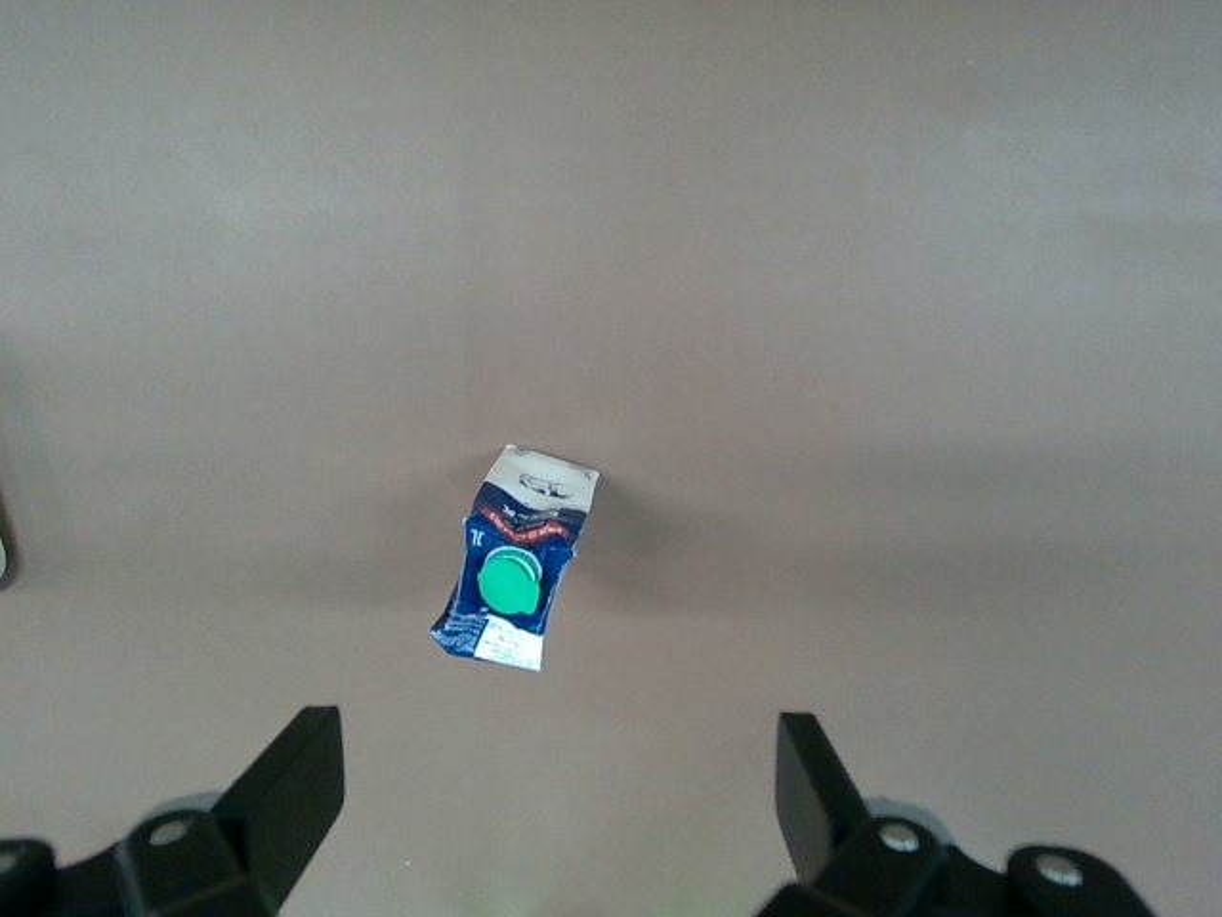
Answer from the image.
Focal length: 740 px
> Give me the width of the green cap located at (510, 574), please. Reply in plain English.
For the green cap located at (510, 574), the width is 3.3 centimeters.
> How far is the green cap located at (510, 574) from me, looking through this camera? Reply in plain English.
The distance from the camera to the green cap located at (510, 574) is 38.2 centimeters.
